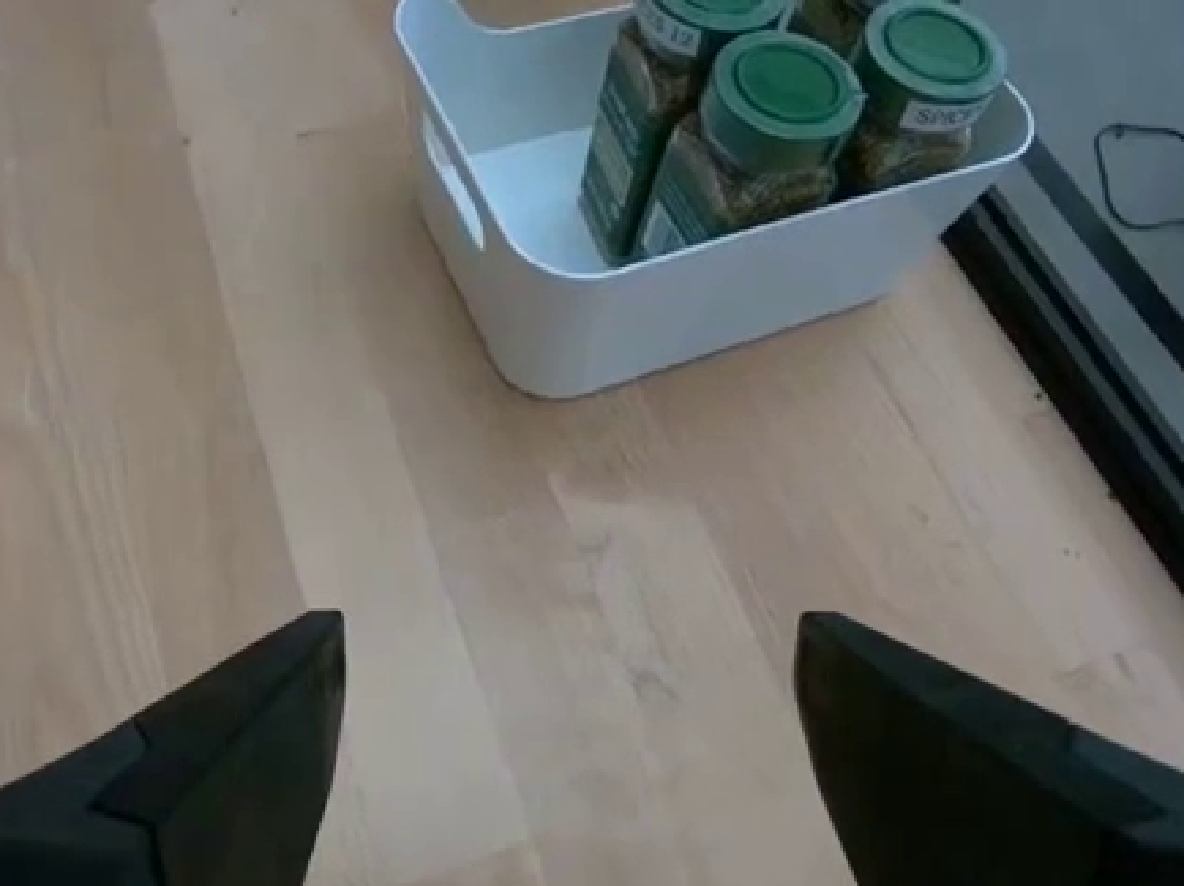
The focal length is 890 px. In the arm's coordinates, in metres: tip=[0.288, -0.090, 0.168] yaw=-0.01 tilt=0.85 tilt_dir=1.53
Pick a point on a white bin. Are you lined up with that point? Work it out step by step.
White bin: pixel (587, 325)
Where the gripper would land, going straight down: (502, 830)
Offset right in the picture ≈ 0.024 m
Offset up in the picture ≈ 0.142 m
Picture right, in the arm's axes = (cos(yaw), sin(yaw)) = (cos(-0.01), sin(-0.01)) = (1.000, -0.010)
Picture up, in the arm's axes = (-sin(yaw), cos(yaw)) = (0.010, 1.000)
Move = offset right · picture right + offset up · picture up = 0.024 · (1.000, -0.010) + 0.142 · (0.010, 1.000) = (0.025, 0.142) m
Target = tip + move = (0.288, -0.090) + (0.025, 0.142) = (0.313, 0.052) m
Distance to move = √(0.025² + 0.142²) = 0.144 m
Lined up (within 0.02 m)? 0.144 ≥ 0.02, so no
